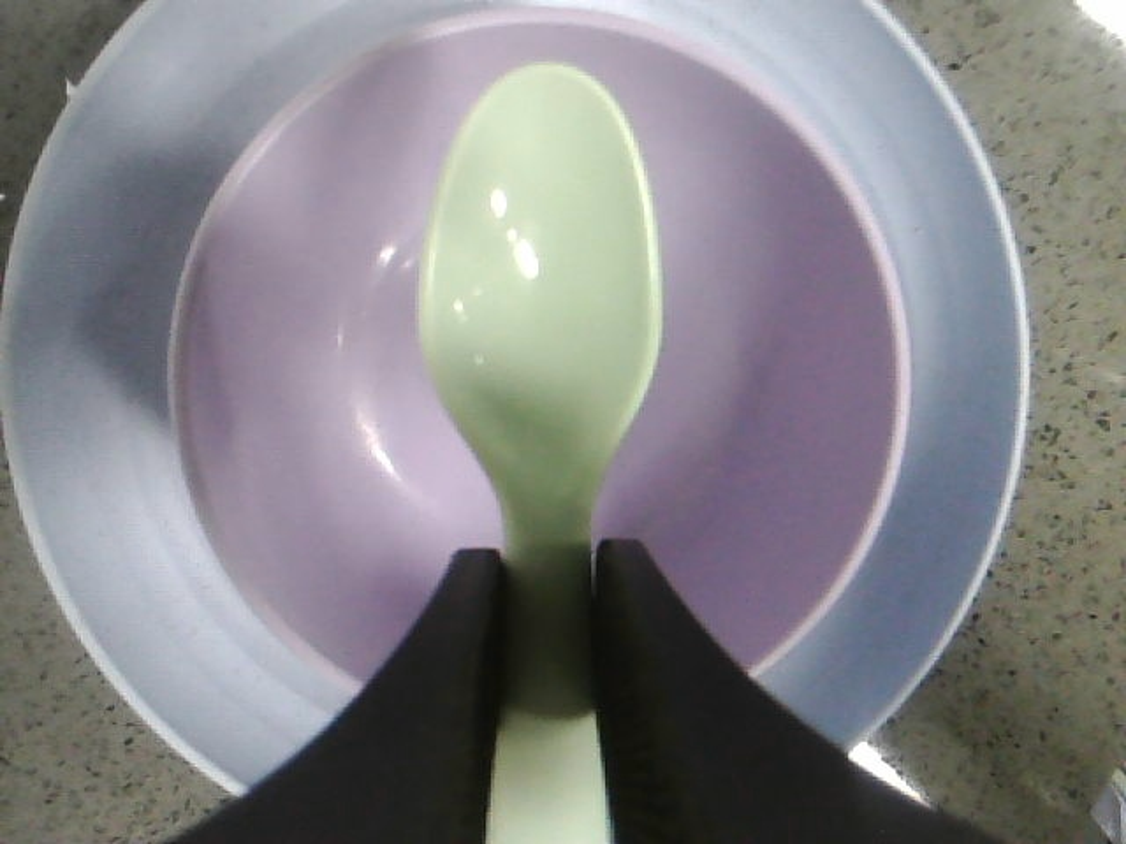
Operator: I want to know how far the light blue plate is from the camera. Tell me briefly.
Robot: Approximately 0.189 meters.
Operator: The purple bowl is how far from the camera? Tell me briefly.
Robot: 0.188 meters from the camera.
